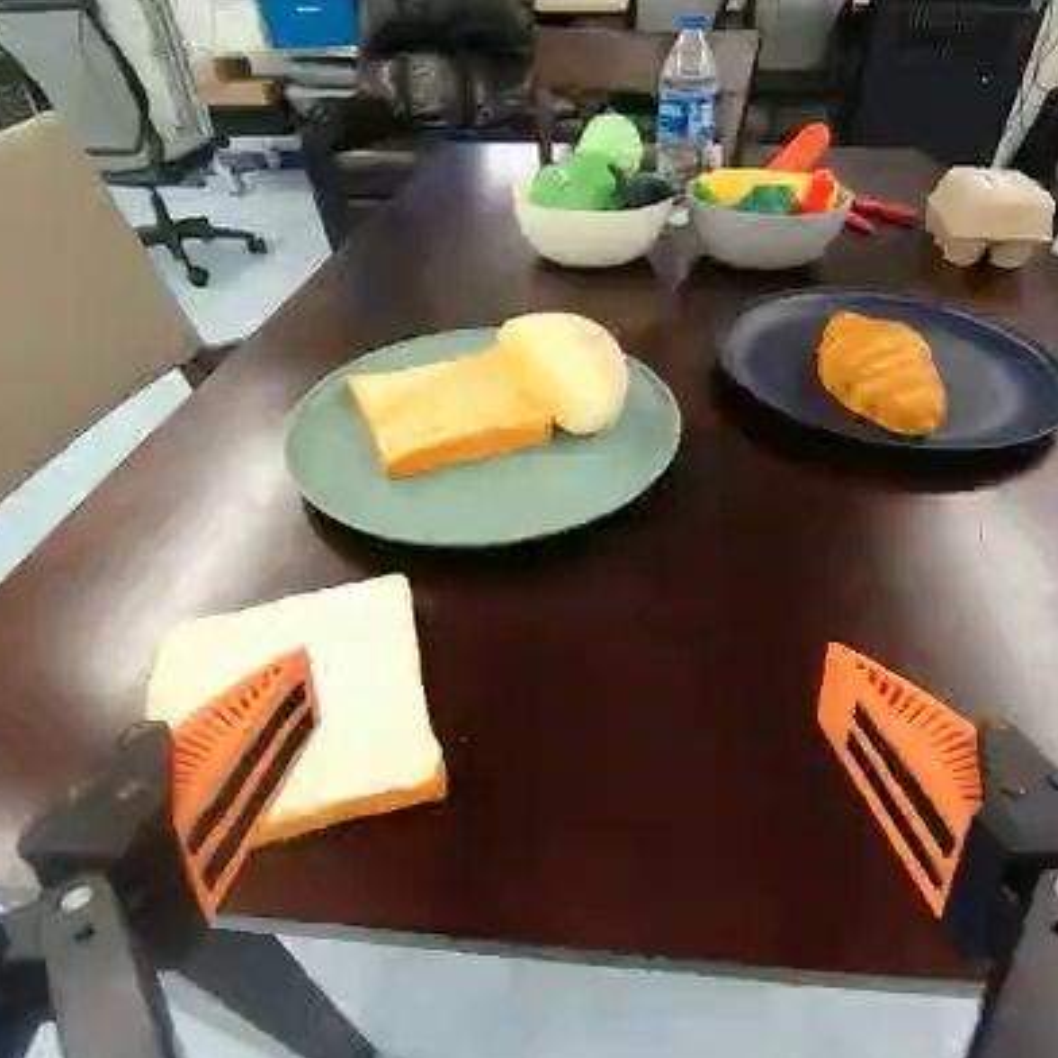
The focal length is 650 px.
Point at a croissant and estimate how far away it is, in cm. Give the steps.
Location: (883, 371)
Edge pixels: (815, 360), (942, 387)
Apparent span = sqrt((942 - 815)^2 + (387 - 360)^2) = 130 px
Real span ≈ 9.0 cm
Distance = focal length * real span / apparent span = 650 * 9.0 / 130 = 45.0 cm
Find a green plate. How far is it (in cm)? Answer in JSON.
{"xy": [489, 500], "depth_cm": 38.2}
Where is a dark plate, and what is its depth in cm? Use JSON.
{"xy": [1029, 395], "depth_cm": 47.0}
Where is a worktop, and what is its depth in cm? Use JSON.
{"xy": [708, 635], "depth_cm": 31.5}
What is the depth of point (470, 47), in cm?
256.1
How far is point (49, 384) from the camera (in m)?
0.647
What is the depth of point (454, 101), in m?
2.620
